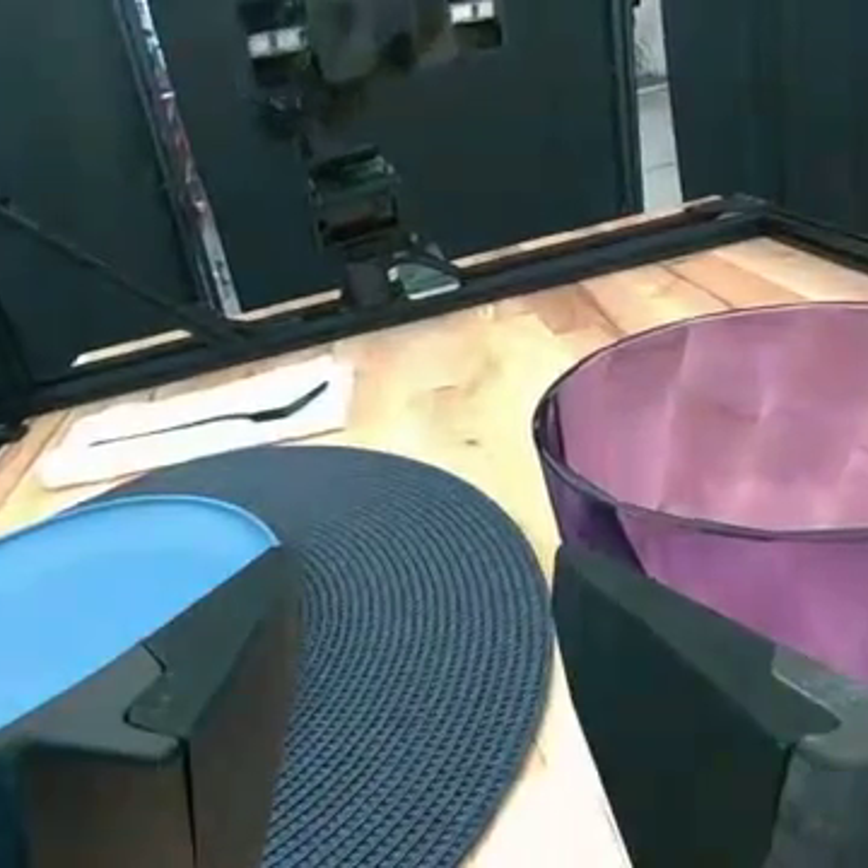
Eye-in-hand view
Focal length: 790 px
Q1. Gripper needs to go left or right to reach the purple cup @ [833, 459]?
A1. right

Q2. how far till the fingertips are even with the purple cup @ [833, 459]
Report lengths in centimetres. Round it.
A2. 7 cm

